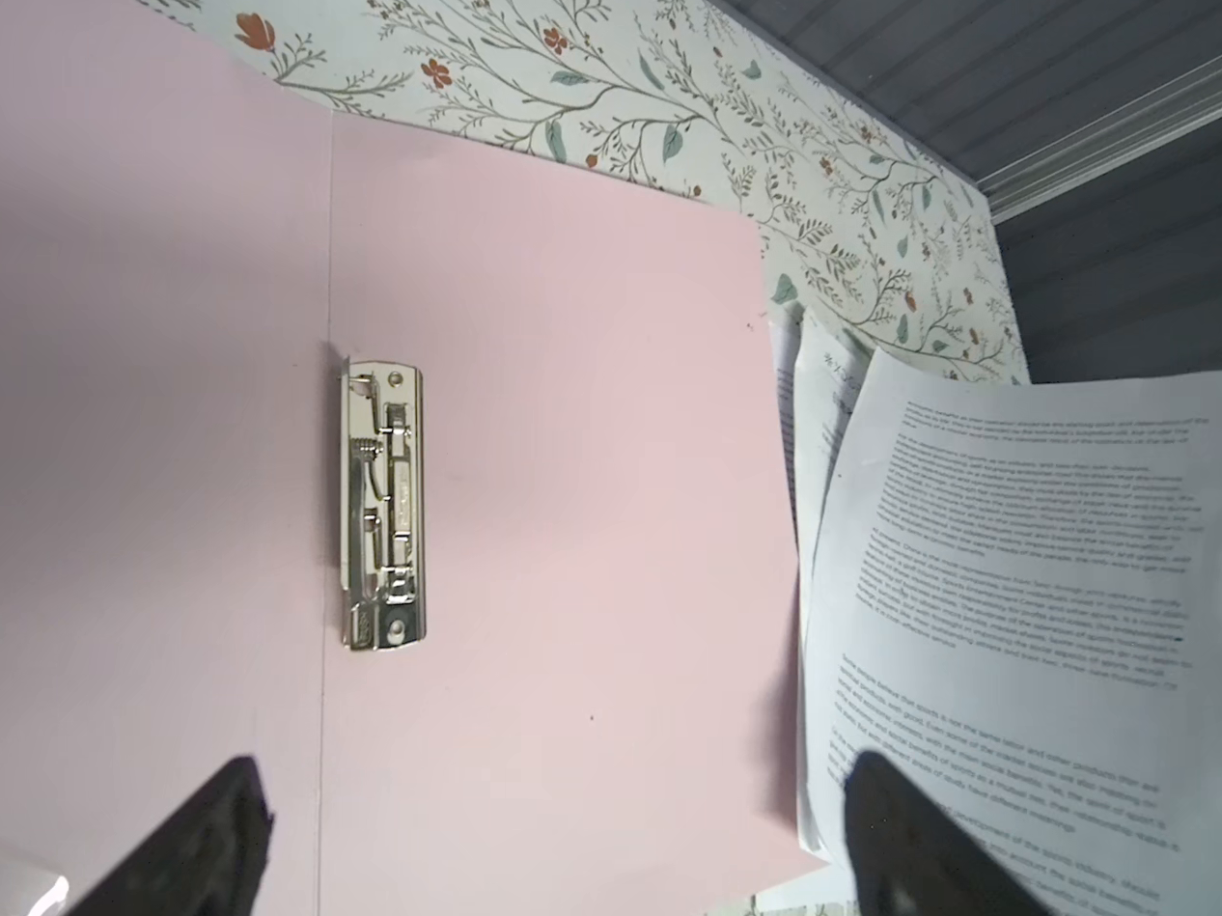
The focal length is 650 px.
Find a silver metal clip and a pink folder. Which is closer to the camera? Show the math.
Silver metal clip: pixel (381, 389), depth ≈ 24.8 cm
Pink folder: pixel (14, 264), depth ≈ 19.6 cm
Depths: 19.6 < 24.8
Closer to the camera: pink folder
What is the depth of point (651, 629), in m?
0.297
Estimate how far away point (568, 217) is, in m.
0.334
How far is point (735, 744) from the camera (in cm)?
30.8
